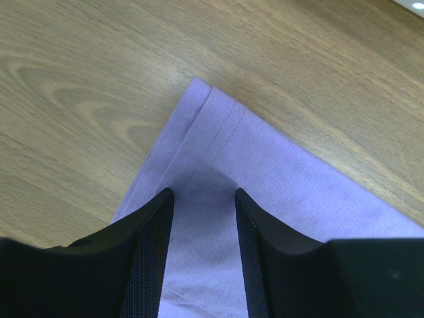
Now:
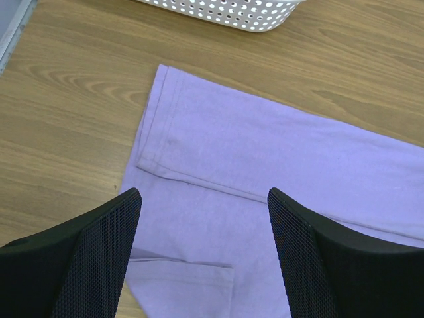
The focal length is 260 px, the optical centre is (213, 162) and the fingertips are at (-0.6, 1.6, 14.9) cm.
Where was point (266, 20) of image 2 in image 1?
out of view
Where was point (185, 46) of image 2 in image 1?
[271, 33]
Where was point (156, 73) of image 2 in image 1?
[184, 92]
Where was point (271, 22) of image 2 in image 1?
out of view
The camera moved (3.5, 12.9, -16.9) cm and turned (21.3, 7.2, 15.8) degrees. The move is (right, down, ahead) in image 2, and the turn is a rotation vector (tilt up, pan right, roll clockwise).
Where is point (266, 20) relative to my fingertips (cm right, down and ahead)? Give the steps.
In image 1: out of view, so can't triangulate
Estimated depth ~ 30.4 cm
Right of the camera ~ 6.2 cm
Down from the camera ~ -16.8 cm
From the fingertips = (right, down, depth) - fingertips = (6.2, -16.8, 30.4) - (-0.6, 1.6, 14.9) = (6.8, -18.4, 15.5) cm
Between the fingers? no
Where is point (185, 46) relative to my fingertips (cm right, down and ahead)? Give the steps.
In image 1: (271, 33)
Lens distortion: small
Without the rotation = (271, 33) rotated by (-21.3, -7.2, -15.8) degrees = (213, 134)
Parallax in y = 134 - 46 = 88 px
Pixels from centre = 134 - 162 = -28 px
Depth = (focal length * move down - pixels from centre * move ahead) / parallax = (260 * 12.9 - (-28) * (-16.9)) / 88 = (3354 - 473.2) / 88 = 2880.8 / 88 = 32.7 cm
Right of the camera = (x - centre x) * depth / focal length = (185 - 213) * 32.7 / 260 = -3.5 cm
Down from the camera = (y - centre y) * depth / focal length = (46 - 162) * 32.7 / 260 = -14.6 cm
From the fingertips = (right, down, depth) - fingertips = (-3.5, -14.6, 32.7) - (-0.6, 1.6, 14.9) = (-2.9, -16.2, 17.8) cm
Between the fingers? no
